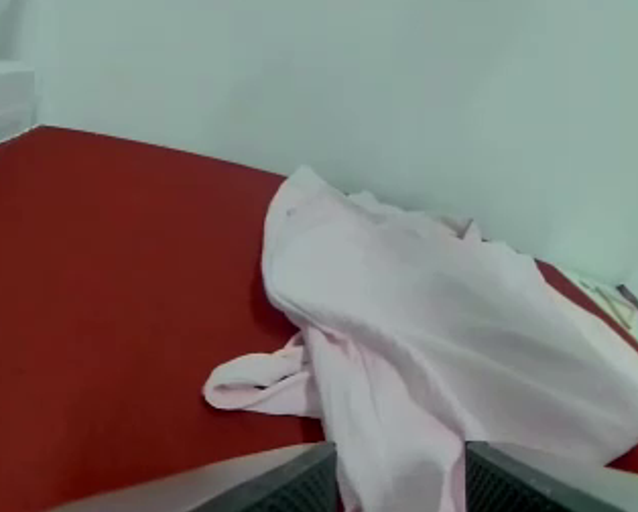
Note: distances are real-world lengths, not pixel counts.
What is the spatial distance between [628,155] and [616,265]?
0.497 metres

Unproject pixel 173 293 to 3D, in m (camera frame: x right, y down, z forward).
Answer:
(-0.103, 0.024, 0.216)

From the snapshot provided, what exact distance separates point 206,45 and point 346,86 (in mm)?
220

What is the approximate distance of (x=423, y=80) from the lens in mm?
482

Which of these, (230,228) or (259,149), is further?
(259,149)

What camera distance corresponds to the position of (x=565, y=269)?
77.0cm

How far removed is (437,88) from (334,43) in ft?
0.636

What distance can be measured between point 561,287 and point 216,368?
740 mm

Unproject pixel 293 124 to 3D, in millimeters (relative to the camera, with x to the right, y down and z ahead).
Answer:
(-46, -212, 498)

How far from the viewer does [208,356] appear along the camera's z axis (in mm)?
178

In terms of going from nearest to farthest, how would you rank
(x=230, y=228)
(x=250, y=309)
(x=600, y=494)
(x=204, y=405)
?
(x=600, y=494) < (x=204, y=405) < (x=250, y=309) < (x=230, y=228)

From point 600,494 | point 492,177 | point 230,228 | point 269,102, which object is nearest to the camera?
point 600,494

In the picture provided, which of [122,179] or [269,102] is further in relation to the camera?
[269,102]

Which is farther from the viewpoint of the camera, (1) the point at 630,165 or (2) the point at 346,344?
(1) the point at 630,165

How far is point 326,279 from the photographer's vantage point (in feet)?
0.818

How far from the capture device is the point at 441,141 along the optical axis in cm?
54.2

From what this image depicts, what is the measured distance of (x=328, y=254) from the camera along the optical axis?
28.6 cm

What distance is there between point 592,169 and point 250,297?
903 mm

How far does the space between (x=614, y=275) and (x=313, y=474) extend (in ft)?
4.670

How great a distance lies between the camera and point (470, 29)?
0.439m

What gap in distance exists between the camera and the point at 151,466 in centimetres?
11.5

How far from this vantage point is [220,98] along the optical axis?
1.516ft

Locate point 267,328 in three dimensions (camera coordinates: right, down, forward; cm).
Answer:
(-3.7, 4.9, 21.3)
